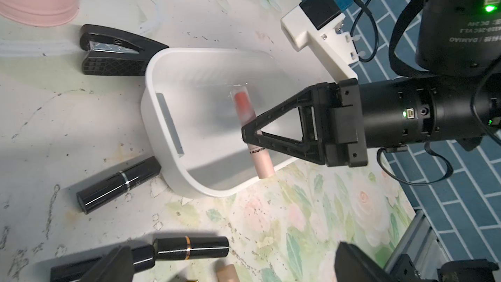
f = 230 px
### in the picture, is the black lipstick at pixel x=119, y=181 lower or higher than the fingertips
In the picture, the black lipstick at pixel x=119, y=181 appears higher than the fingertips.

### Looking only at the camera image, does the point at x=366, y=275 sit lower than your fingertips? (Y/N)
Y.

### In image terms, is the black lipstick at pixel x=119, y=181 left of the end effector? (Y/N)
Y

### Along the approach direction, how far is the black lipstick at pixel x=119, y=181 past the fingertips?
I'd say 4.4 in.

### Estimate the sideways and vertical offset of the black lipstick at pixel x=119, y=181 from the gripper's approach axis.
Shift 4.2 in to the left and 2.6 in down.

